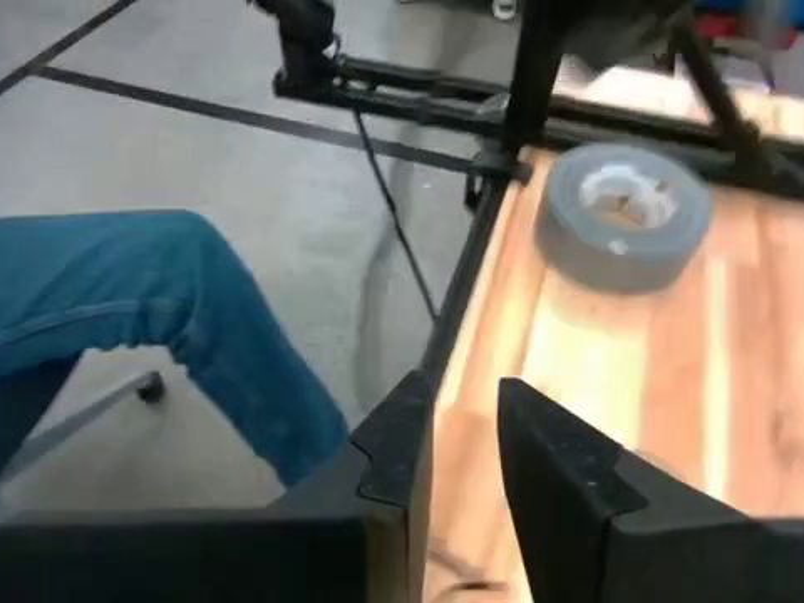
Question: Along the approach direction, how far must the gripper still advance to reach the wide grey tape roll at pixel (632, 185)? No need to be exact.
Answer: Approximately 39cm.

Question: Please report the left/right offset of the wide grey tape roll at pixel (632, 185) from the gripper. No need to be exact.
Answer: Right 18cm.

